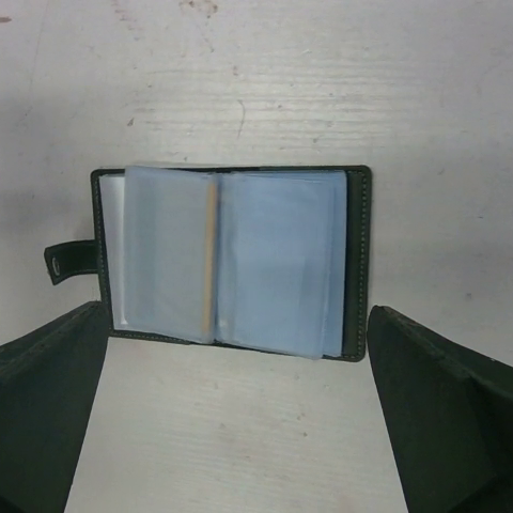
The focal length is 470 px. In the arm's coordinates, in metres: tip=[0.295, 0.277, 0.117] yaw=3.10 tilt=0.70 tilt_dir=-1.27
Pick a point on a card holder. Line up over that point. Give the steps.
Card holder: at (130, 328)
Going straight down, the gripper lands at: (290, 250)
Gap right in the image ≈ -0.099 m
Gap up in the image ≈ -0.056 m
Image right, in the arm's axes = (cos(yaw), sin(yaw)) = (cos(3.10), sin(3.10)) = (-0.999, 0.042)
Image up, in the arm's axes = (-sin(yaw), cos(yaw)) = (-0.042, -0.999)
Move = gap right × image right + gap up × image up = -0.099 × (-0.999, 0.042) + (-0.056) × (-0.042, -0.999) = (0.101, 0.052) m
Goal = tip + move = (0.295, 0.277) + (0.101, 0.052) = (0.396, 0.329) m
Distance to move = √(0.101² + 0.052²) = 0.114 m
Lined up before moving (within 0.02 m)? 0.114 ≥ 0.02, so no
